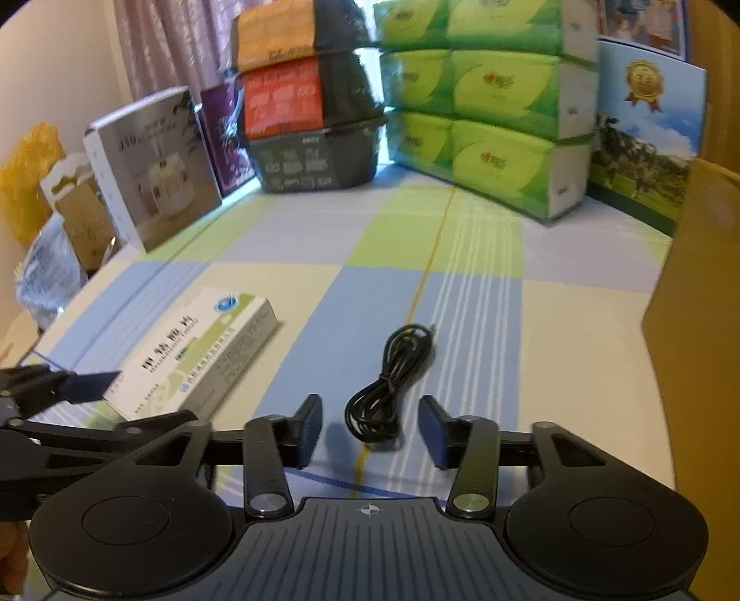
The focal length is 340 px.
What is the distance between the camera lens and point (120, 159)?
29.8 centimetres

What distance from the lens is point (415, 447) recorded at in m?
0.17

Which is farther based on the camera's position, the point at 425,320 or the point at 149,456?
the point at 425,320

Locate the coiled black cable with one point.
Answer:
[391, 384]

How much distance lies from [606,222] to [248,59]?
44.8 cm

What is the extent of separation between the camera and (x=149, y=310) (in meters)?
0.29

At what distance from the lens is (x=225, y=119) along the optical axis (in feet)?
1.34

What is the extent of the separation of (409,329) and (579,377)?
0.11 meters

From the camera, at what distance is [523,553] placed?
4.2 cm

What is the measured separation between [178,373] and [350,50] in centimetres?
36.9

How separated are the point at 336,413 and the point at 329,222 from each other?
23.1 cm

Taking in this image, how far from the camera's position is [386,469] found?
6.33 inches

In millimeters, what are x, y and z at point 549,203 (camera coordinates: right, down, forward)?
(174, -112, 287)

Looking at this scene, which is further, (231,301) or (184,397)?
(231,301)

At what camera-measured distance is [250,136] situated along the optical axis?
37.0 centimetres

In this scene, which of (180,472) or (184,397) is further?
(184,397)

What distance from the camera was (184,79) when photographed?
44.14 inches

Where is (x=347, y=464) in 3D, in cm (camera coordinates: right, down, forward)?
(-1.0, 7.3, 16.5)
